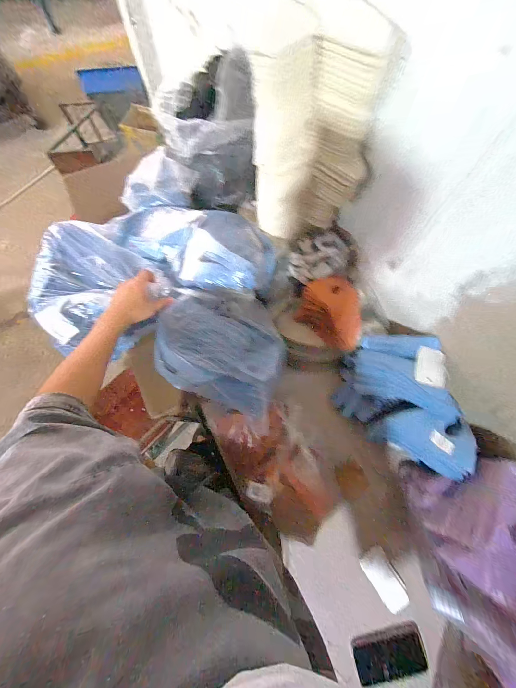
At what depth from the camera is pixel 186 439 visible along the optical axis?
1.447 metres

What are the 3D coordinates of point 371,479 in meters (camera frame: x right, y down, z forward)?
(0.297, 0.355, 0.651)

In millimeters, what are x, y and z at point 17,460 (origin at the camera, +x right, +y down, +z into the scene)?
(-247, 120, 254)

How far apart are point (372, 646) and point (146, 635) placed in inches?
27.87

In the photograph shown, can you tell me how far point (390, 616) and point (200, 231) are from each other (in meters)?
1.008

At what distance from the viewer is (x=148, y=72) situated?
175.7 cm

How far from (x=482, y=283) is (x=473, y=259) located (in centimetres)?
4.6

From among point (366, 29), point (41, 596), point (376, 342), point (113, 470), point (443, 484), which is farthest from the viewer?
point (376, 342)

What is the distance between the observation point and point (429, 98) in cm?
40.4

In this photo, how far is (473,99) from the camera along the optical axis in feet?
1.166

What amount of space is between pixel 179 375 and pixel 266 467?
0.935 feet

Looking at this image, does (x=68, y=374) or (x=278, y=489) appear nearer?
(x=68, y=374)

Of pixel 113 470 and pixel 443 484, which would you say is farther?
pixel 443 484

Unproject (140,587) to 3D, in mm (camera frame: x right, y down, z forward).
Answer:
(-88, 182, 185)

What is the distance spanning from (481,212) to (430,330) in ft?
0.908

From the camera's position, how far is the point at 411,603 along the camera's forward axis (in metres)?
0.572

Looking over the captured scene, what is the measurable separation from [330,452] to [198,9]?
2428mm

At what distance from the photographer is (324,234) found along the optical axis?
66.9 centimetres

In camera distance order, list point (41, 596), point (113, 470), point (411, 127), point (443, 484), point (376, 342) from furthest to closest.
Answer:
point (376, 342) → point (443, 484) → point (411, 127) → point (113, 470) → point (41, 596)

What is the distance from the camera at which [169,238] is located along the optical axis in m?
0.621

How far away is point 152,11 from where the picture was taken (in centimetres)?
148.9

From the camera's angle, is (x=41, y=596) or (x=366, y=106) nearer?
(x=41, y=596)

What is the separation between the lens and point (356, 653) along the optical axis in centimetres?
55.4
